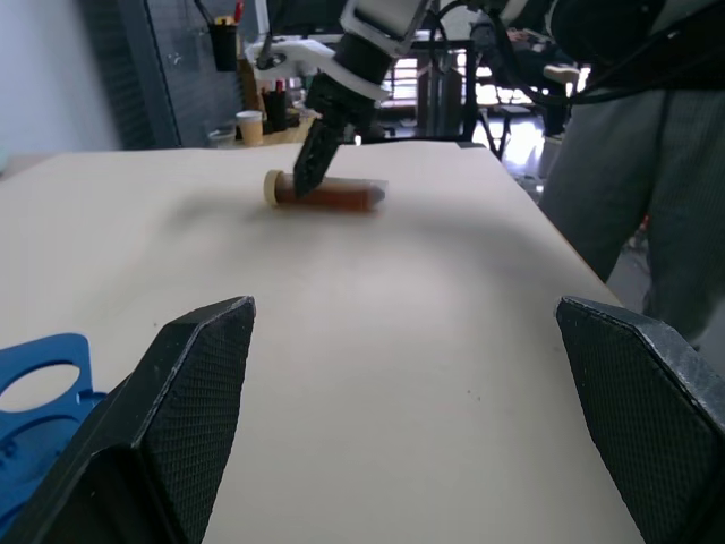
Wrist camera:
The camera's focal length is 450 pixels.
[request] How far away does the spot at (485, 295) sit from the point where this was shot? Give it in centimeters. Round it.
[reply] The depth is 29 centimeters.
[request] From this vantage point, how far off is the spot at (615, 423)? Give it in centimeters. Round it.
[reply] Depth: 8 centimeters.
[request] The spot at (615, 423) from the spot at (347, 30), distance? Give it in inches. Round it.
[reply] I'd say 14 inches.
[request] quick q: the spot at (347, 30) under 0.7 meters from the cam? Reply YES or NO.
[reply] YES
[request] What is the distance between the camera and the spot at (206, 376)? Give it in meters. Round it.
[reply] 0.07 meters from the camera.
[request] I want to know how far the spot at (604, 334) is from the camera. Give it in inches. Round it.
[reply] Approximately 3 inches.
